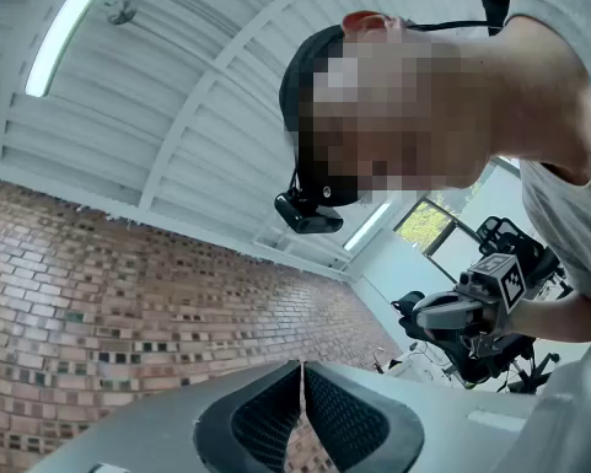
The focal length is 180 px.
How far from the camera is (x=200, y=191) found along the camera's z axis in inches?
68.14

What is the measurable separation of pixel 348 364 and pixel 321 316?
0.556 metres

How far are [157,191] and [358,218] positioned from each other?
8.973 feet

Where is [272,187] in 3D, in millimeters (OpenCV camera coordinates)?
(-260, -556, 2069)

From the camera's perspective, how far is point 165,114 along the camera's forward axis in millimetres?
1219

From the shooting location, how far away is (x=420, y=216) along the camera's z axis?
10.195 ft

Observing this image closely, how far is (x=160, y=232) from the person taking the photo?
128.5 centimetres

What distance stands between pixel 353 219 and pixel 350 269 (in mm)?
1013

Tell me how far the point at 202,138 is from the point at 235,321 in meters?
1.536

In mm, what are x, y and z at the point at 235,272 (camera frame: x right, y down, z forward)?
(-516, 298, 1515)

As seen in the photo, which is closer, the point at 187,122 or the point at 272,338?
the point at 272,338

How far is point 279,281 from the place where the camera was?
185.0 centimetres

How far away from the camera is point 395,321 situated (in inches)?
100.41

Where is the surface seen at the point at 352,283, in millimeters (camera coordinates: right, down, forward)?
(1050, 850, 3259)

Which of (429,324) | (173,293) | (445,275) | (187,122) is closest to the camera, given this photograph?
(429,324)

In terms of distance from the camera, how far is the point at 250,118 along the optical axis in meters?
1.558

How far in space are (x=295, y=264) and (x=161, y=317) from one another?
5.846 feet

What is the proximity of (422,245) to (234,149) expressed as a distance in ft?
10.633

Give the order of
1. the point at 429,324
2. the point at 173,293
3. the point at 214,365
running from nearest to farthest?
the point at 429,324
the point at 214,365
the point at 173,293

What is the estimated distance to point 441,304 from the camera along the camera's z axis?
24.6cm

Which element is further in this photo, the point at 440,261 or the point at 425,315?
the point at 440,261

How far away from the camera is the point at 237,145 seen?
5.424 feet

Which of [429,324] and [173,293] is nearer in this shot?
[429,324]
